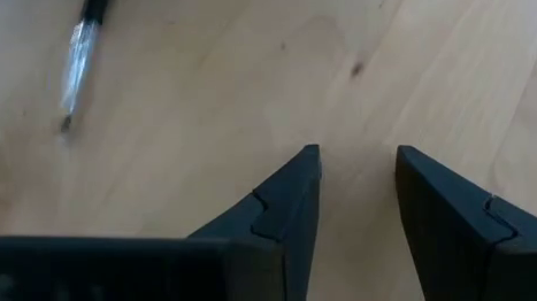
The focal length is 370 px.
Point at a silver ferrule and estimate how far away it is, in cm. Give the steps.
Pixel: (84, 36)
Endpoints: (65, 114), (88, 20)
Size in the image = √((88 − 65)² + (114 − 20)²) = 97 px
Actual size ≈ 2.8 cm
Depth = focal length × actual size ÷ size in the image = 370 × 2.8 ÷ 97 = 10.7 cm
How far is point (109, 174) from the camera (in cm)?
9.7
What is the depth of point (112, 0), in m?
0.111
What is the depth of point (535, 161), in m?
0.100
